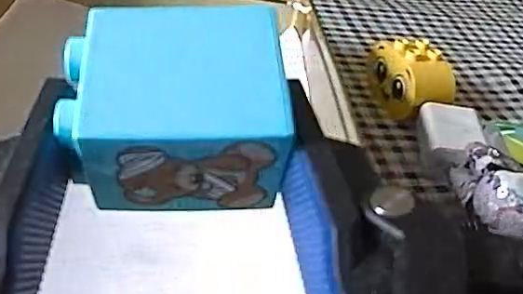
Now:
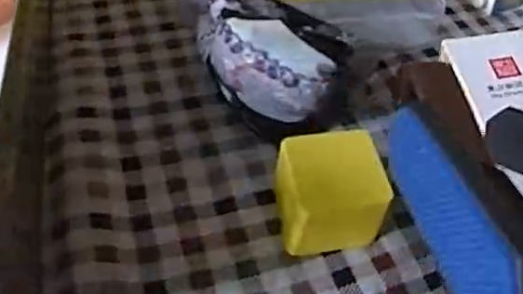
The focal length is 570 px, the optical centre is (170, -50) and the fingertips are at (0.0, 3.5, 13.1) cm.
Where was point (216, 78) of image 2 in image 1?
[473, 217]
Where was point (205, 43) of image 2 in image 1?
[465, 189]
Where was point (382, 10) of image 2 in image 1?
out of view
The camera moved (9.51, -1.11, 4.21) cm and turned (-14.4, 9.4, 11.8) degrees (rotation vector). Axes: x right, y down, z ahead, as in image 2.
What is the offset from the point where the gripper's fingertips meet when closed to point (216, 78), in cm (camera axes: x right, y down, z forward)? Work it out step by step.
Match in image 1: (473, 217)
Lens distortion: too large to triangulate
Estimated depth ≈ 20.2 cm
Right of the camera = (x − centre x) × depth / focal length = (216 − 170) × 20.2 / 570 = 1.6 cm
Down from the camera = (y − centre y) × depth / focal length = (78 − (-50)) × 20.2 / 570 = 4.5 cm
Offset = (right, down, depth) − fingertips = (1.6, 4.5, 20.2) − (0.0, 3.5, 13.1) = (1.6, 1.0, 7.1) cm
Between the fingers? no
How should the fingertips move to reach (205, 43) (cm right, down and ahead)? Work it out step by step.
Match in image 1: (465, 189)
Lens distortion: too large to triangulate
Estimated depth ≈ 20.9 cm
Right of the camera = (x − centre x) × depth / focal length = (205 − 170) × 20.9 / 570 = 1.3 cm
Down from the camera = (y − centre y) × depth / focal length = (43 − (-50)) × 20.9 / 570 = 3.4 cm
Offset = (right, down, depth) − fingertips = (1.3, 3.4, 20.9) − (0.0, 3.5, 13.1) = (1.3, -0.1, 7.8) cm
Between the fingers? no
